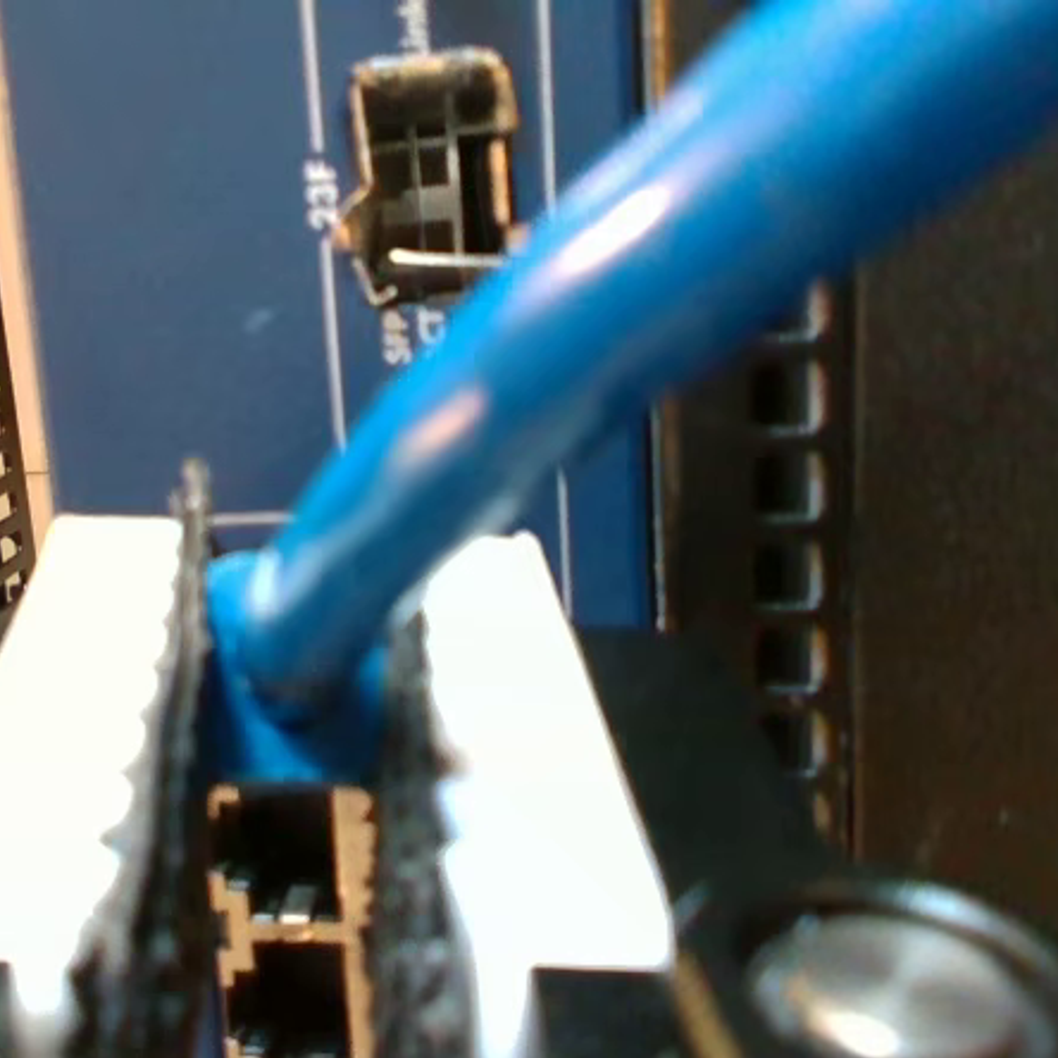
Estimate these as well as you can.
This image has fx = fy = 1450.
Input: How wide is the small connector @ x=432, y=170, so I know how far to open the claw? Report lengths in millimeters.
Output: 10 mm
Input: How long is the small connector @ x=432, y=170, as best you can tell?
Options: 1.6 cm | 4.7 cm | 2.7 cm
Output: 1.6 cm
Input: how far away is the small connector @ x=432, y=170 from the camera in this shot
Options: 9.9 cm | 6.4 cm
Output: 9.9 cm
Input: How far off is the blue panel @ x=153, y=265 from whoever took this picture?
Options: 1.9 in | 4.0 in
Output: 4.0 in
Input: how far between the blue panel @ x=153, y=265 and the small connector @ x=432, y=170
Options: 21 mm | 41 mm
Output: 21 mm
